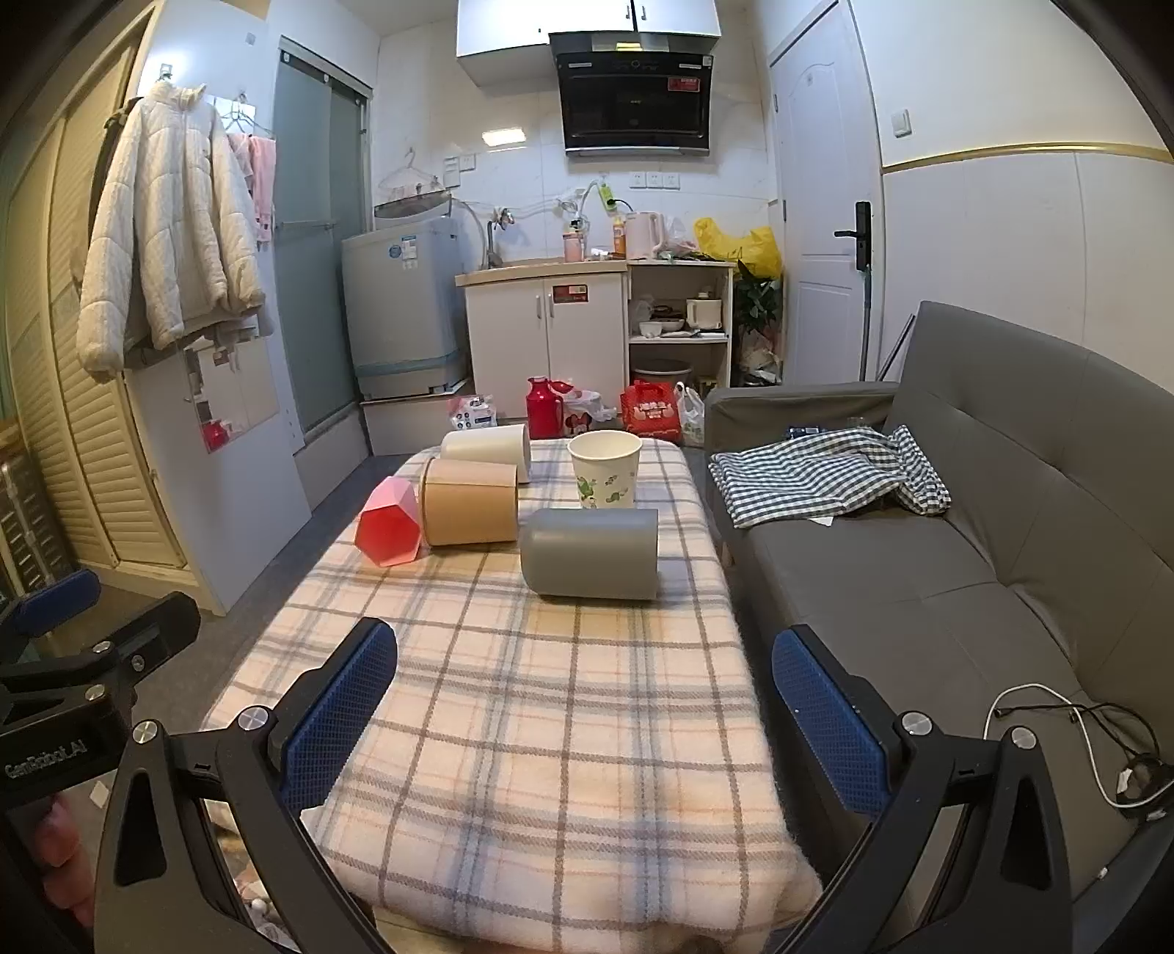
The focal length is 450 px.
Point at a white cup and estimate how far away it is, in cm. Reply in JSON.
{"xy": [487, 448], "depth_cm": 51.2}
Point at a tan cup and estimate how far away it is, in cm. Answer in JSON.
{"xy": [469, 500], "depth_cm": 39.6}
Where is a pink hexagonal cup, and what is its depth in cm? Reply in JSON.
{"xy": [389, 522], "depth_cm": 39.2}
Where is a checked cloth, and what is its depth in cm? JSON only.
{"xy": [822, 470], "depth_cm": 88.9}
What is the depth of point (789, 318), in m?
1.94
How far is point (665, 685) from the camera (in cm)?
27.7
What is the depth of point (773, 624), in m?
0.67
